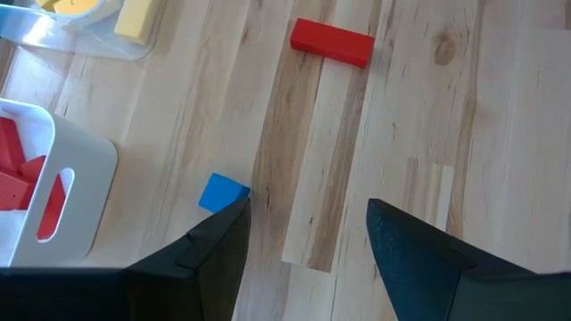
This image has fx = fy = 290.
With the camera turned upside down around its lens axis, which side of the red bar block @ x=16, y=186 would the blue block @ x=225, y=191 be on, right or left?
left
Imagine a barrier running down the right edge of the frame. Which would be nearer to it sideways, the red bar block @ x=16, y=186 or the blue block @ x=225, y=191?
the blue block
